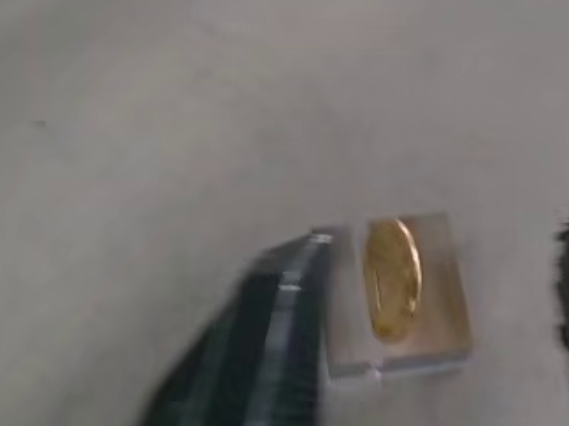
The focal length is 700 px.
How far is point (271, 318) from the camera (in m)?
0.074
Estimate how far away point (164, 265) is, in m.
0.164
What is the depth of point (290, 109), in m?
0.189
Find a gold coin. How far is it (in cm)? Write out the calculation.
Pixel: (392, 265)
Edges: (392, 220), (392, 340)
Apparent size = 340 - 220 = 120 px
Physical size ≈ 2.7 cm
Depth = focal length * physical size / apparent size = 700 * 2.7 / 120 = 15.8 cm
